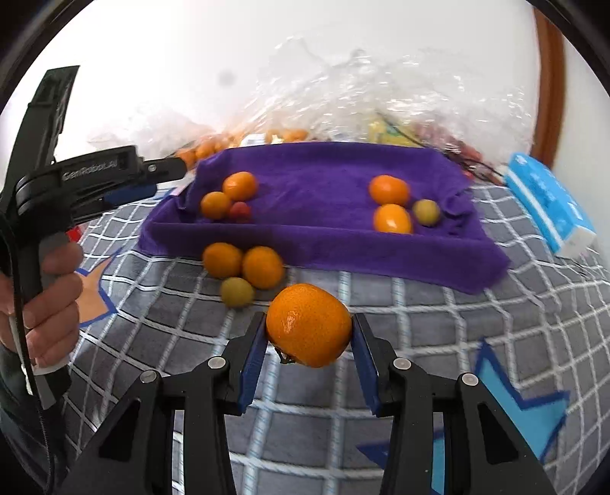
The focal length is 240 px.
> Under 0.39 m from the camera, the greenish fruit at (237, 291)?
yep
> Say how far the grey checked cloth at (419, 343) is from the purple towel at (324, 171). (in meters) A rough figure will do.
About 0.26 m apart.
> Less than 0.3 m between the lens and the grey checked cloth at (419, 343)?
yep
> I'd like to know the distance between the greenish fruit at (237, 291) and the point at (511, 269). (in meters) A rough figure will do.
approx 0.25 m
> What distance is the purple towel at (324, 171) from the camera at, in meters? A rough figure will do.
About 0.32 m.
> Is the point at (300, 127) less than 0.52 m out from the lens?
yep
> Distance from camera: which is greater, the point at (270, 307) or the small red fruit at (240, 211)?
The small red fruit at (240, 211) is further.
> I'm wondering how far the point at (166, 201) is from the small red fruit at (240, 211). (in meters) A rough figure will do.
Around 0.10 m, point to point.
